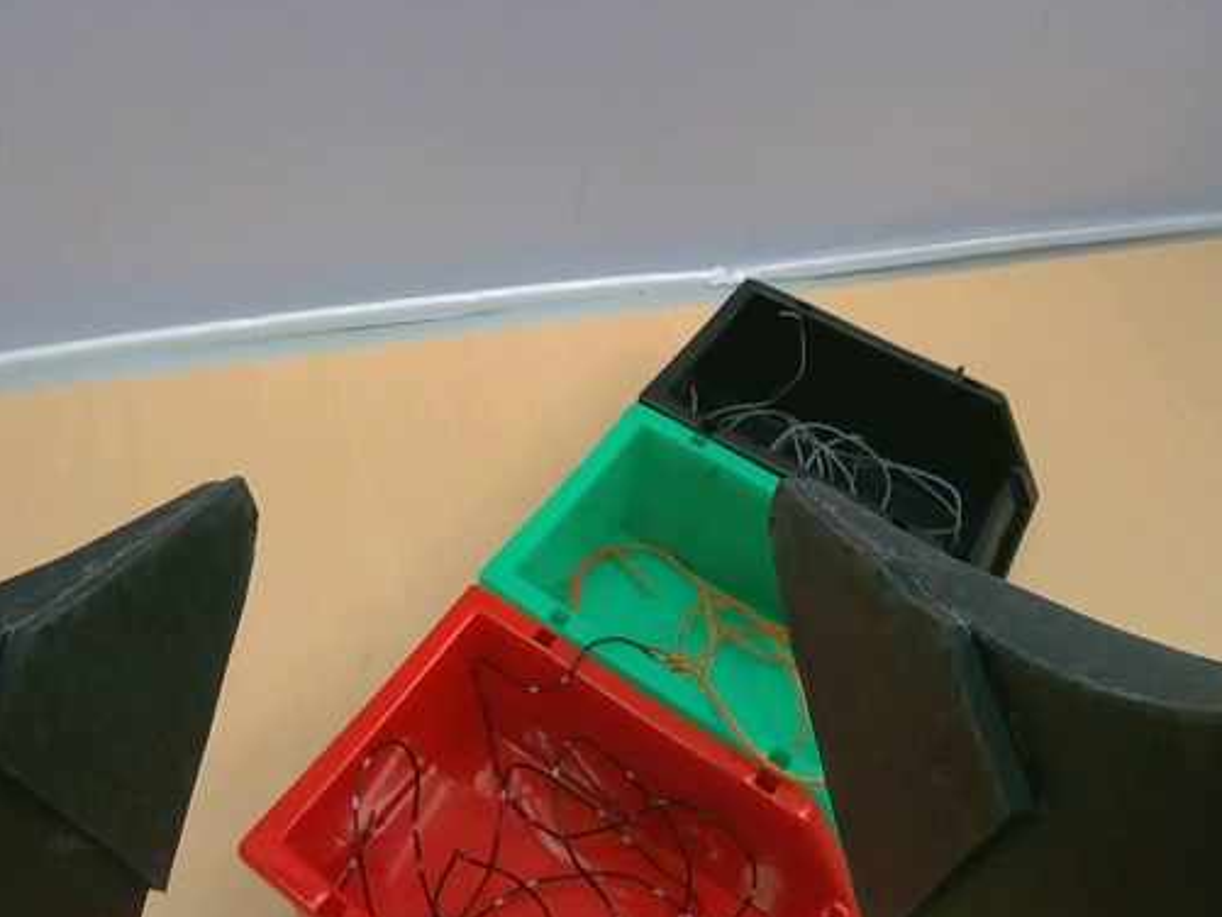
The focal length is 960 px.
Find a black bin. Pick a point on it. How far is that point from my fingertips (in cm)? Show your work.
Where the fingertips would meet: pixel (510, 498), depth ≈ 14.9 cm
Black bin: pixel (874, 418), depth ≈ 49.0 cm
Forward = object depth - fingertip depth = 49.0 - 14.9 = 34.1 cm
Right of the fingertips ≈ 17.3 cm
Down from the fingertips ≈ -0.4 cm
Total distance = √(forward² + right² + down²) = √(34.1² + 17.3² + (-0.4)²) = 38.2 cm
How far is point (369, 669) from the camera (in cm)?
40.6
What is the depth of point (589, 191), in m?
0.573
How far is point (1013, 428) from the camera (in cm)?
45.7
